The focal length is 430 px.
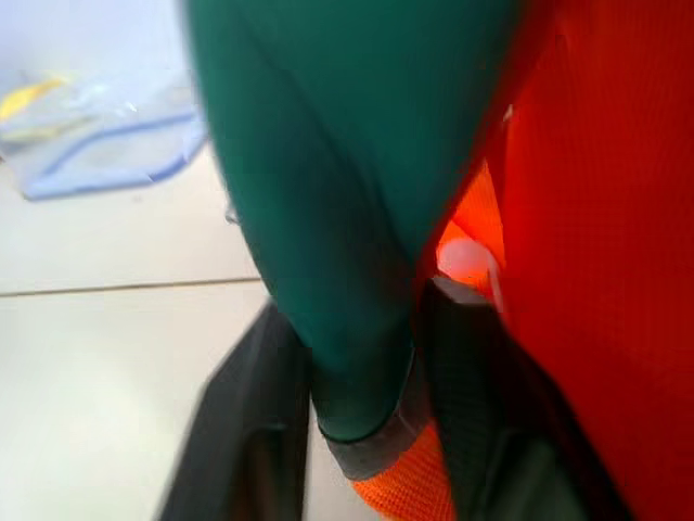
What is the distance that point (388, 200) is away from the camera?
61 millimetres

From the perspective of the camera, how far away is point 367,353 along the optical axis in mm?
73

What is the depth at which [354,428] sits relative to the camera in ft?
0.285

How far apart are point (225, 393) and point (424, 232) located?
0.127 ft

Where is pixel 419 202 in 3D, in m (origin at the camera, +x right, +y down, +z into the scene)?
(0.011, -0.008, 0.062)

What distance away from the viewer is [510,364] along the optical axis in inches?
2.52

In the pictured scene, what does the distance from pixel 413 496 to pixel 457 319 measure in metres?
0.058

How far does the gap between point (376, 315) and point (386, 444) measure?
41mm

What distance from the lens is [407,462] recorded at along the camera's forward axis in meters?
0.099

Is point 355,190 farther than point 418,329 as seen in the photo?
No

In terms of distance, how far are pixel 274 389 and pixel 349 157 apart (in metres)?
0.034

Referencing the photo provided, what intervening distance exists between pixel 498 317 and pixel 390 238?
2.3 centimetres

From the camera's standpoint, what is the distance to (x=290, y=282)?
6.3cm

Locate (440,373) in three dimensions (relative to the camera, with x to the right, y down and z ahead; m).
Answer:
(0.017, 0.019, 0.071)

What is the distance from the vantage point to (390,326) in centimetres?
7.1

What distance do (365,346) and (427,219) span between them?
23 mm

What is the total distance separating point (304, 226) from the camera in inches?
2.26

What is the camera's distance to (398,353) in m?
0.078

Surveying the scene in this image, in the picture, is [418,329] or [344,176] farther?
[418,329]

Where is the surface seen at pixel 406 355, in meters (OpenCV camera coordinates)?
(0.012, 0.018, 0.081)
